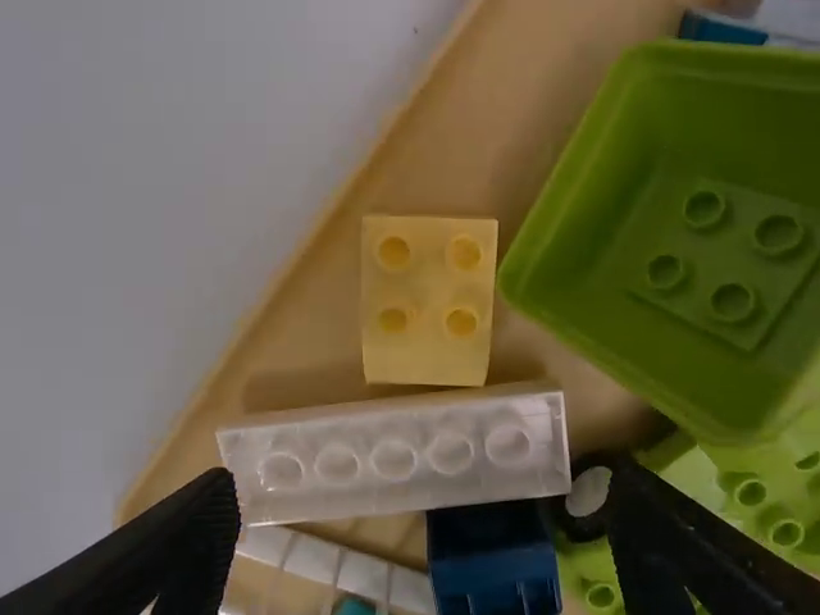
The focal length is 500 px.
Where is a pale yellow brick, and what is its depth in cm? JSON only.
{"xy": [429, 301], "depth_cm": 13.1}
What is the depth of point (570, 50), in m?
0.128
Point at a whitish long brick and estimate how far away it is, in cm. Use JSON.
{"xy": [395, 459], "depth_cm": 14.1}
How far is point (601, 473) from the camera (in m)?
0.144
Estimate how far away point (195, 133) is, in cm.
14.0
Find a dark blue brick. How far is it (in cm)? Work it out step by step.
Position in the image: (493, 564)
Edge pixels: (428, 566), (557, 556)
Apparent size = √((557 − 428)² + (566 − 556)²) = 129 px
Actual size ≈ 3.3 cm
Depth = focal length × actual size / apparent size = 500 × 3.3 / 129 = 12.8 cm
